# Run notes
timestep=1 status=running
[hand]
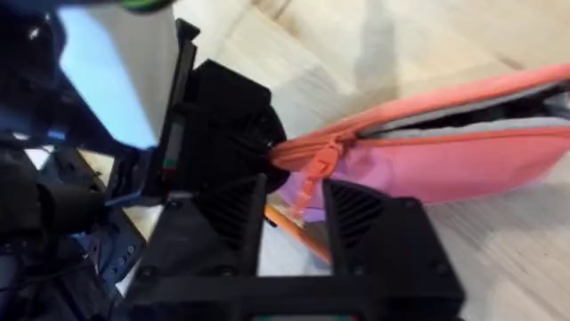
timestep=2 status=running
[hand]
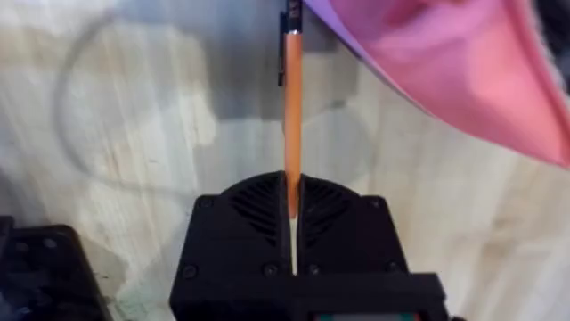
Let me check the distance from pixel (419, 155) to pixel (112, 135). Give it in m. Roughly 0.239 m in a straight line.
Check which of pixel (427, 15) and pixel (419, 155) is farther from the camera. Pixel (419, 155) is the farther one.
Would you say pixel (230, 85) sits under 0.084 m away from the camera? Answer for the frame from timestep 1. no
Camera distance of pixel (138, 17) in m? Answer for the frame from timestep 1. Its depth is about 0.107 m.
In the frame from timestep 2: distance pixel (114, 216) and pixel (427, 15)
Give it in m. Estimated: 0.261 m.
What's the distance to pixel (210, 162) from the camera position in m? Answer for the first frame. Depth: 0.185 m.
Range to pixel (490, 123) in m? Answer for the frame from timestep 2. Roughly 0.178 m from the viewpoint.
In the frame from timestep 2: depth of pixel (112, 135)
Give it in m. Roughly 0.230 m.
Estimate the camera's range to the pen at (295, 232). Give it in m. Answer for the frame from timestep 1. Looks like 0.319 m.
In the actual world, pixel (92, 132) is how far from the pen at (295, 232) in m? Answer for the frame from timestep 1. It's about 0.213 m.
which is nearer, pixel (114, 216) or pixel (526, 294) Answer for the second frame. pixel (114, 216)
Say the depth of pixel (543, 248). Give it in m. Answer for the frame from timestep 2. The depth is 0.358 m.
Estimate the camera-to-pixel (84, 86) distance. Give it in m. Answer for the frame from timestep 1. It's 0.117 m away.
